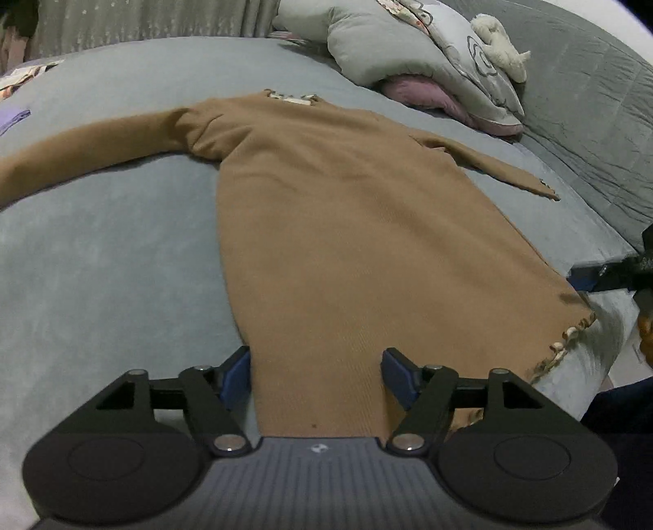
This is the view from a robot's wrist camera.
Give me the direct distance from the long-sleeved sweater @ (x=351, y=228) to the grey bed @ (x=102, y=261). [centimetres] around 18.3 cm
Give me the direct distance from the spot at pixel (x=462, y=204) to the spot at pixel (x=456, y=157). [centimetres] around 19.7 cm
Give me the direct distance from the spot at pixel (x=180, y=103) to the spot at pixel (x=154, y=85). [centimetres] around 14.6 cm
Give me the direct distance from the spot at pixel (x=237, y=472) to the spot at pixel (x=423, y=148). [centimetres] around 45.0 cm
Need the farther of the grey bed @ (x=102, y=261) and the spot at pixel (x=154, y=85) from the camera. the spot at pixel (x=154, y=85)
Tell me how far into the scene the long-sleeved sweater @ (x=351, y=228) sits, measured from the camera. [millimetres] around 229 mm
